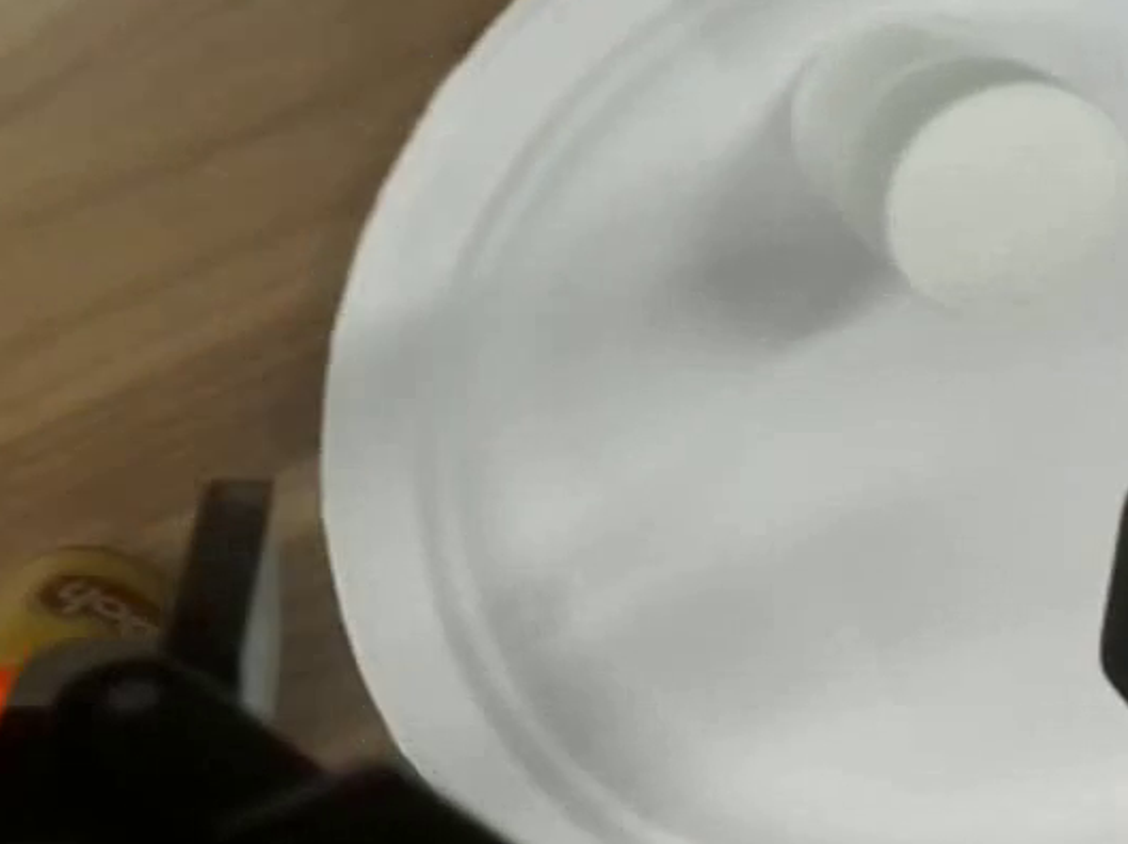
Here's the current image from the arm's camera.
the plain white bottle compared to the plate, nearer: the plain white bottle
width across the plain white bottle: 3.0 cm
